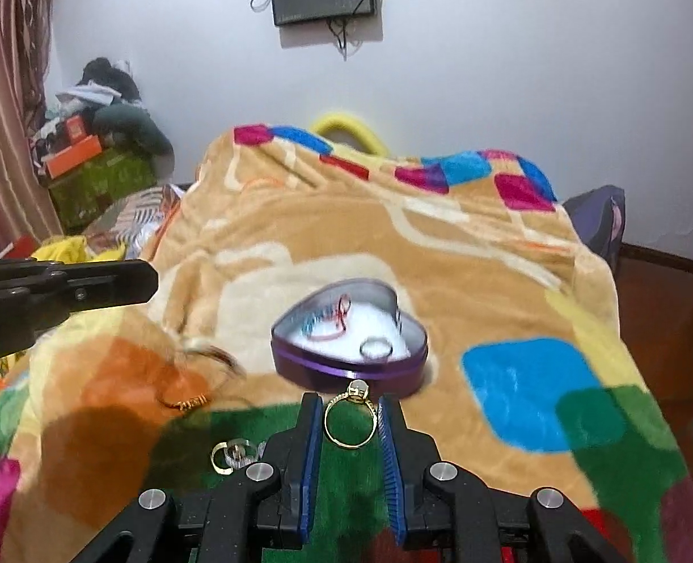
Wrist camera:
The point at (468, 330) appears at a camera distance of 261 millimeters.
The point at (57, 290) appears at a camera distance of 88 millimeters.
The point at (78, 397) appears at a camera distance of 173 millimeters.
